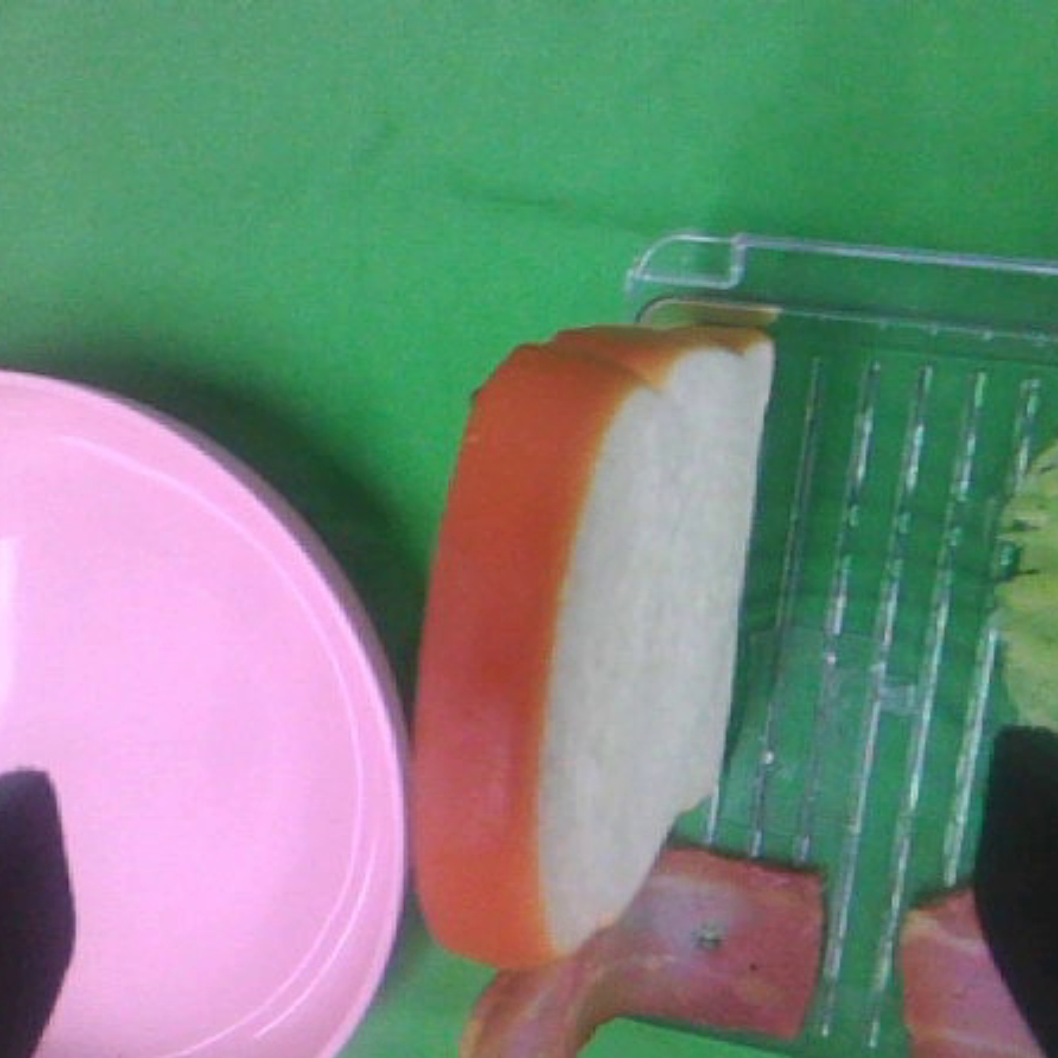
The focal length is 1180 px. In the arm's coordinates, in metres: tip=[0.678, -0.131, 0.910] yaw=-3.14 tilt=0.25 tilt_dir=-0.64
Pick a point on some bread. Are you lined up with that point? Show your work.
Bread: at (608, 627)
Where the gripper would land: (546, 720)
Gap right in the image: about 0.005 m
Gap up in the image: about 0.007 m
Image right, in the arm's axes = (cos(yaw), sin(yaw)) = (cos(-3.14), sin(-3.14)) = (-1.000, -0.002)
Image up, in the arm's axes = (-sin(yaw), cos(yaw)) = (0.002, -1.000)
Move = gap right * image right + gap up * image up = 0.005 * (-1.000, -0.002) + 0.007 * (0.002, -1.000) = (-0.005, -0.007) m
Target = tip + move = (0.678, -0.131) + (-0.005, -0.007) = (0.673, -0.138) m
Distance to move = sqrt((-0.005)^2 + (-0.007)^2) = 0.009 m
Lined up (within 0.02 m)? 0.009 < 0.02, so yes
